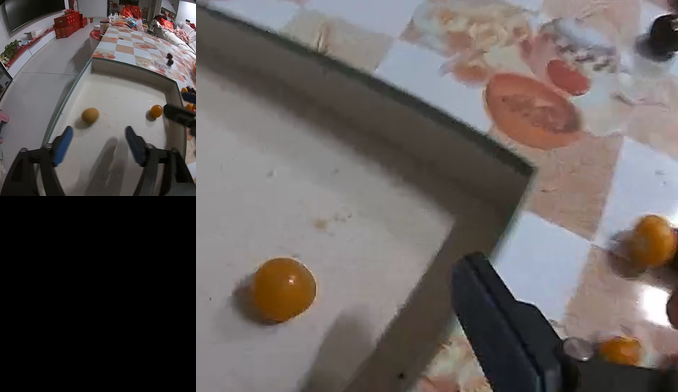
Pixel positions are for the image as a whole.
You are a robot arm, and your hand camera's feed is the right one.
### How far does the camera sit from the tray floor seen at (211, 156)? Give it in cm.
18.5 cm

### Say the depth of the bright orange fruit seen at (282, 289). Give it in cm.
14.4 cm

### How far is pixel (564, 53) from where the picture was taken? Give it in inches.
9.3 in

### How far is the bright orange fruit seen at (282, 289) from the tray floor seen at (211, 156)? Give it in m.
0.084 m

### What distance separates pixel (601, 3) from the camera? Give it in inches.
10.2 in

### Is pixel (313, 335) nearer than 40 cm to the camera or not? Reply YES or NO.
YES

